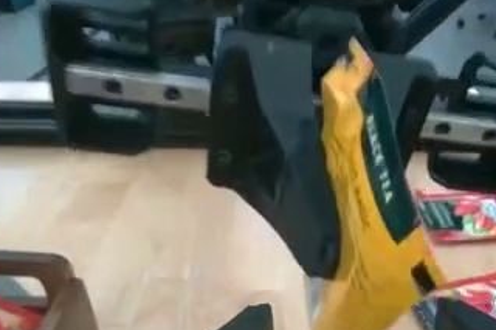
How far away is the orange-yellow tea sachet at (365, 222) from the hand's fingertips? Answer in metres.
Approximately 0.022 metres.
